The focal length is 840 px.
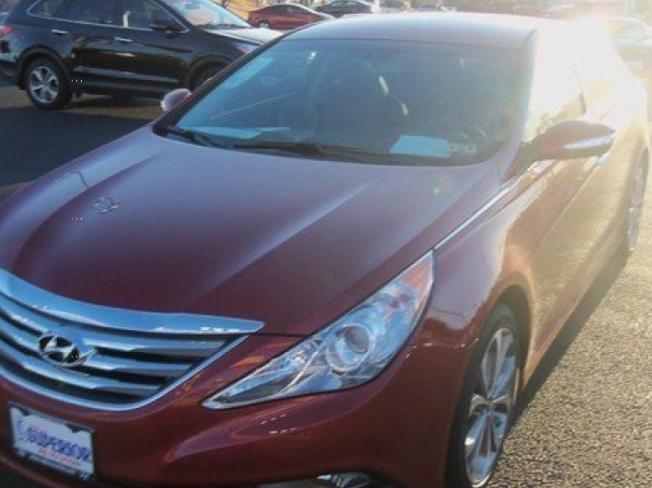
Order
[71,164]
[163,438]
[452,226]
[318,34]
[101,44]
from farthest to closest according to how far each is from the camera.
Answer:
1. [101,44]
2. [318,34]
3. [71,164]
4. [452,226]
5. [163,438]

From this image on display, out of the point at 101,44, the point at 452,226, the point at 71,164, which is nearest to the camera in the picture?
the point at 452,226

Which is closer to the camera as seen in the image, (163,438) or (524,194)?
(163,438)

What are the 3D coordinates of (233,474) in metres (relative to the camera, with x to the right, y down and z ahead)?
(-0.25, 0.62, 2.24)

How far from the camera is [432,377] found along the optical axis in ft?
8.02

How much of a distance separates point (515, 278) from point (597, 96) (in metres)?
2.10

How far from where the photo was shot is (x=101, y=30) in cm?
1174

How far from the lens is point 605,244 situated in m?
4.54

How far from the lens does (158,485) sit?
2283 millimetres

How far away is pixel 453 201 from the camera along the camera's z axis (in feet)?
9.34

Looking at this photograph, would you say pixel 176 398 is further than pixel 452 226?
No

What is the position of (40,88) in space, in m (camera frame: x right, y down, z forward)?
(-4.11, -2.23, 12.20)

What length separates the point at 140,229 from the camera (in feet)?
9.14

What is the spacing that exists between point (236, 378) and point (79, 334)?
485 mm

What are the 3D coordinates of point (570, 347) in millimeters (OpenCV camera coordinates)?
(1224, 520, 4136)

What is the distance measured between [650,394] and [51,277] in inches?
101

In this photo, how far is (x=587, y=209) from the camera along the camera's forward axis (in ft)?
13.1

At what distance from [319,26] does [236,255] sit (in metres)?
2.26

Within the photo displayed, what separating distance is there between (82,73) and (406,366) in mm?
10533

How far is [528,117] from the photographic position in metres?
3.46

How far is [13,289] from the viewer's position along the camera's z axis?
261cm

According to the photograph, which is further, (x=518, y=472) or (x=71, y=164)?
(x=71, y=164)

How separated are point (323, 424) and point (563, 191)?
6.00ft
